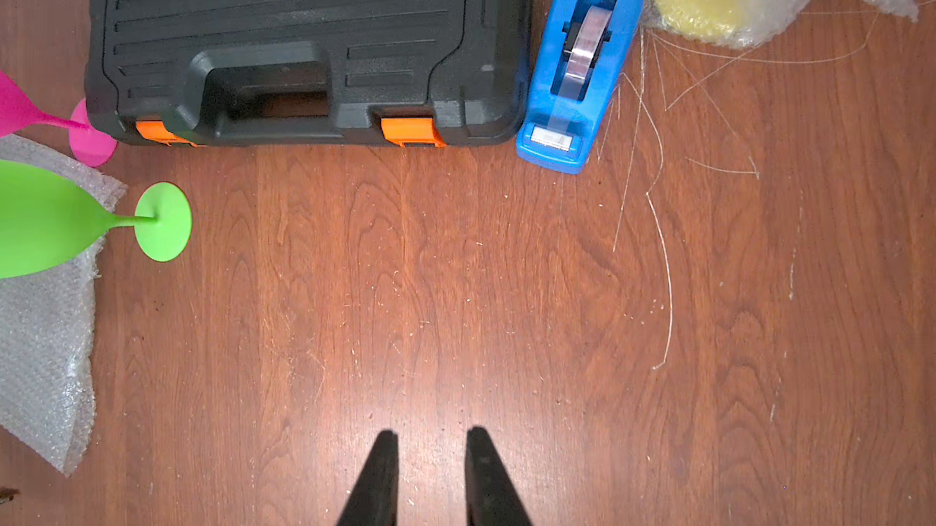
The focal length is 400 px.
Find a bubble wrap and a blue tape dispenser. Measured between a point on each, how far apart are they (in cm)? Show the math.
Bubble wrap: at (36, 311), depth: about 44.4 cm
Blue tape dispenser: at (598, 2), depth: about 25.9 cm
Difference in the image plane: about 59.5 cm
Depth difference = 44.4 - 25.9 = 18.5 cm
Straight-line distance = sqrt(difference in the image plane^2 + depth difference^2) = sqrt(59.5^2 + 18.5^2) = 62.3 cm
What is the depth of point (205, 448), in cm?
38.6
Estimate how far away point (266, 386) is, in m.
0.367
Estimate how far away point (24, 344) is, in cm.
44.9
